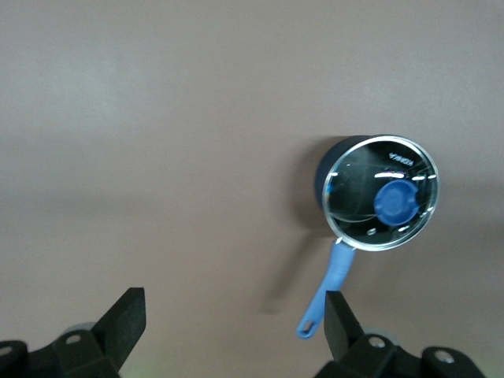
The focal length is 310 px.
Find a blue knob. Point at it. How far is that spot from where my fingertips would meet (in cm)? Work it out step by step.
Where the fingertips would meet: pixel (235, 307), depth ≈ 16.4 cm
Blue knob: pixel (394, 205), depth ≈ 40.6 cm
Forward = object depth - fingertip depth = 40.6 - 16.4 = 24.2 cm
Right of the fingertips ≈ 19.8 cm
Down from the fingertips ≈ -4.5 cm
Distance = sqrt(forward^2 + right^2 + down^2) = sqrt(24.2^2 + 19.8^2 + (-4.5)^2) = 31.6 cm
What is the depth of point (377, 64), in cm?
48.5
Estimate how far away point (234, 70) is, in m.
0.48
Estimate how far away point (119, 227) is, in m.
0.52
